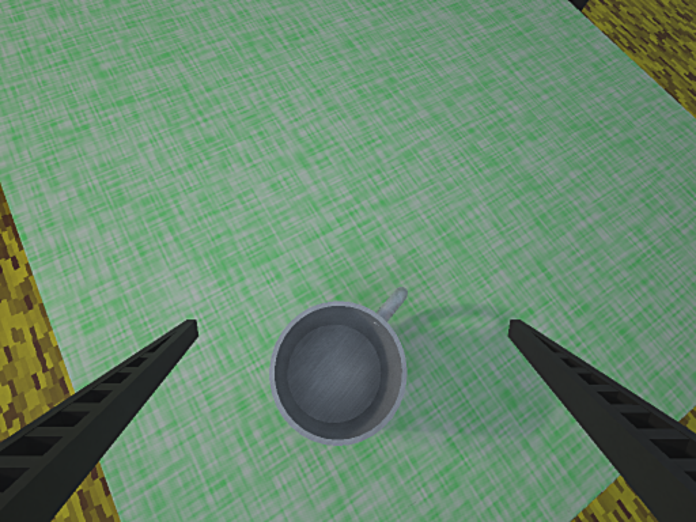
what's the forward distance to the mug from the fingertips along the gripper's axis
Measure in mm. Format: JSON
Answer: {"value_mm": 146}
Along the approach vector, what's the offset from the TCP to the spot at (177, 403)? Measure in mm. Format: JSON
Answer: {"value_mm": 127}
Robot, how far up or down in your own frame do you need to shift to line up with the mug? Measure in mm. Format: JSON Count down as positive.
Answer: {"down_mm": 119}
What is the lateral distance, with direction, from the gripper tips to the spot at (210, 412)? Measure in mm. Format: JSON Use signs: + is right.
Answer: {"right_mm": -111}
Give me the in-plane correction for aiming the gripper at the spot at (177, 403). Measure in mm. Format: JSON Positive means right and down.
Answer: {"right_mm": -137, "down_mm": 135}
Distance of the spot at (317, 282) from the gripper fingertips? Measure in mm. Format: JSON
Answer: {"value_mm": 205}
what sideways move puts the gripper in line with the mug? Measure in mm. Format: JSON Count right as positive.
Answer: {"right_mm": -9}
